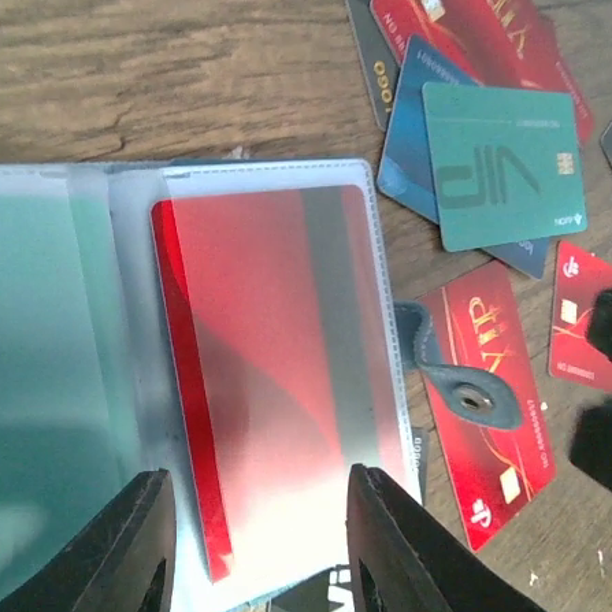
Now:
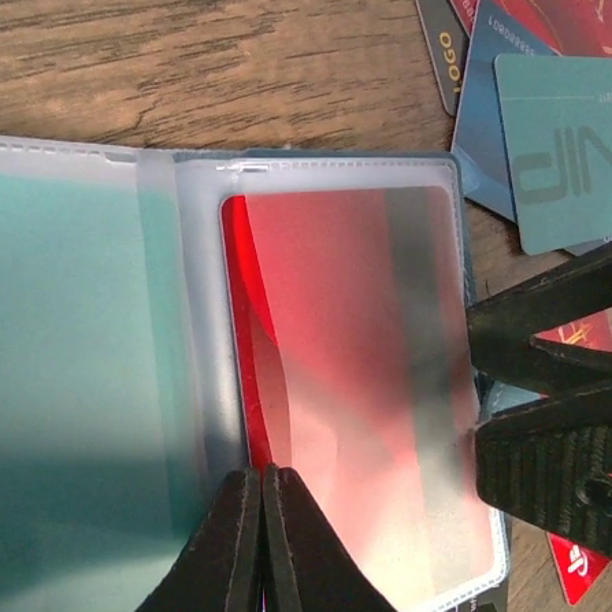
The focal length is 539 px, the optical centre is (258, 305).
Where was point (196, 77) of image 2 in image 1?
[165, 89]
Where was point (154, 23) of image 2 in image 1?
[132, 45]
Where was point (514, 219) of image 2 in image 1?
[436, 221]
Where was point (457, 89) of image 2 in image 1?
[389, 109]
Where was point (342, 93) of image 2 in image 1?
[288, 108]
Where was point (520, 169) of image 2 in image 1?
[443, 178]
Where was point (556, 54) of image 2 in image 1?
[478, 84]
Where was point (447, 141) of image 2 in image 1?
[378, 152]
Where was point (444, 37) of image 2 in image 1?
[378, 66]
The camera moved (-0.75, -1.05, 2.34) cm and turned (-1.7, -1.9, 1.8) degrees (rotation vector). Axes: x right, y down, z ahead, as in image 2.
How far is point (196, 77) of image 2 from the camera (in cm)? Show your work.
In image 1: (165, 89)
Lens distortion: small
With the camera's turn undone = (165, 89) rotated by (1.7, 1.9, -1.8) degrees = (175, 74)
Disparity in x = 175 - 196 = -21 px
Pixels from centre = 175 - 258 = -83 px
Depth = (focal length * move right - pixels from centre * move ahead) / disparity = (539 * (-0.75) - (-83) * 2.34) / (-21) = (-404.25 - (-194.22)) / (-21) = -210.03 / (-21) = 10.0 cm
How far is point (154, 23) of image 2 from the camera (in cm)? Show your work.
In image 1: (132, 45)
Lens distortion: small
With the camera's turn undone = (132, 45) rotated by (1.7, 1.9, -1.8) degrees = (141, 31)
Disparity in x = 141 - 154 = -13 px
Pixels from centre = 141 - 258 = -117 px
Depth = (focal length * move right - pixels from centre * move ahead) / disparity = (539 * (-0.75) - (-117) * 2.34) / (-13) = (-404.25 - (-273.78)) / (-13) = -130.47 / (-13) = 10.0 cm
